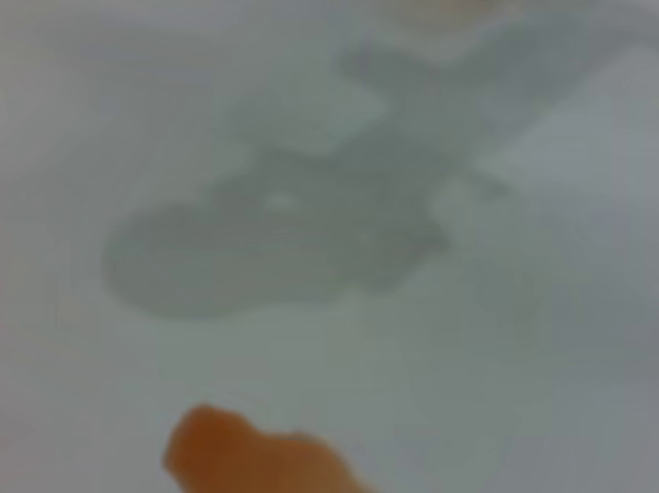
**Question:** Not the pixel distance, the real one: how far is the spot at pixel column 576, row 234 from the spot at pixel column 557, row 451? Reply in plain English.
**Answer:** Roughly 133mm in a straight line.

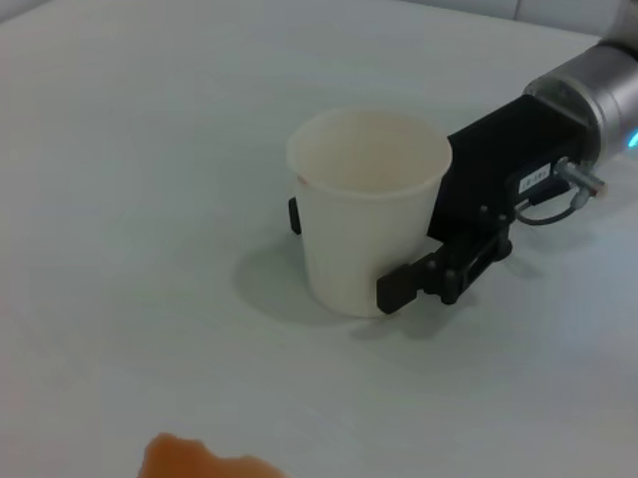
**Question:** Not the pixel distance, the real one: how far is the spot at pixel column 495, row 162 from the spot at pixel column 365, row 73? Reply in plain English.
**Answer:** Roughly 297mm in a straight line.

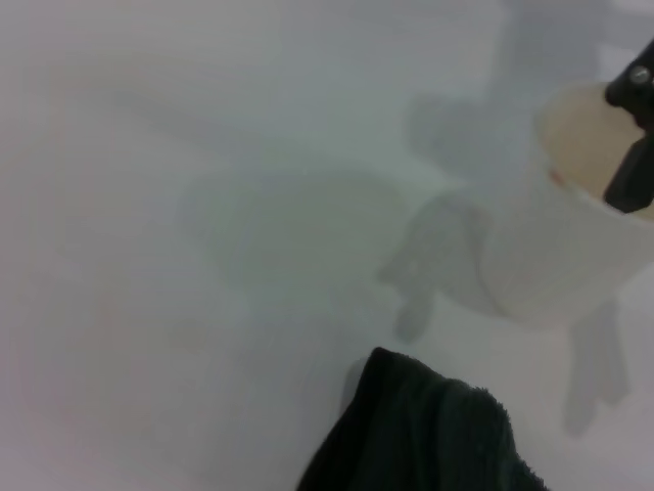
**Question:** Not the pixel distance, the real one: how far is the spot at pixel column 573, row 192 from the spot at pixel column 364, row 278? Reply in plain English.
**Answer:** Roughly 95mm in a straight line.

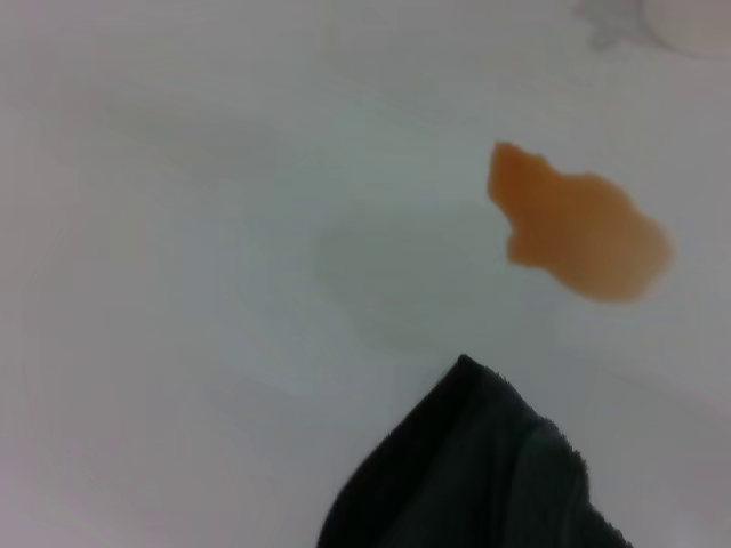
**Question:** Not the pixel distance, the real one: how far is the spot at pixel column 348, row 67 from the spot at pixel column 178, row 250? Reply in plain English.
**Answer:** Roughly 124mm in a straight line.

